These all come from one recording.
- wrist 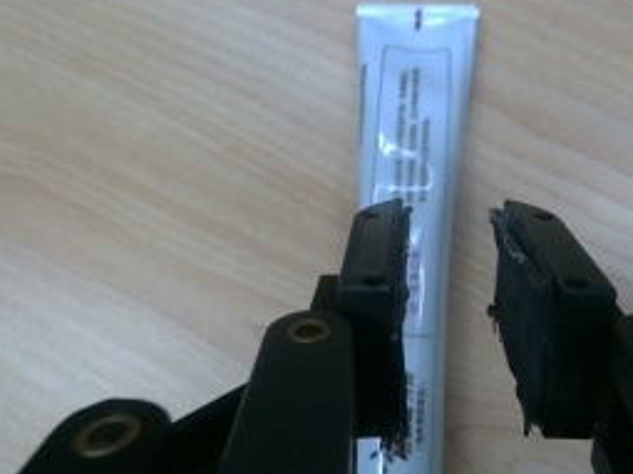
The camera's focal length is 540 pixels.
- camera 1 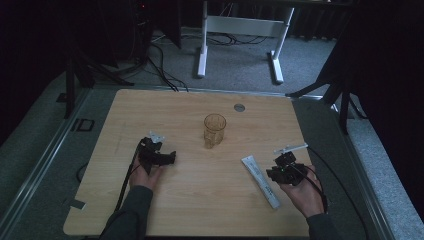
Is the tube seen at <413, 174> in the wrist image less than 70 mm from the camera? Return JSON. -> {"value": false}
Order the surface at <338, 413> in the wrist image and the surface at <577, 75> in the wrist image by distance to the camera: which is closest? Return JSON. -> {"value": "surface at <338, 413> in the wrist image"}
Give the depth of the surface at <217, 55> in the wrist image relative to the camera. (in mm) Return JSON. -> {"value_mm": 218}
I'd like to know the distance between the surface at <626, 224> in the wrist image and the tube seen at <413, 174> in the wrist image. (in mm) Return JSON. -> {"value_mm": 82}
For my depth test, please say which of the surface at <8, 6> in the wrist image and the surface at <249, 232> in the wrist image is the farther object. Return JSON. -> {"value": "surface at <8, 6> in the wrist image"}
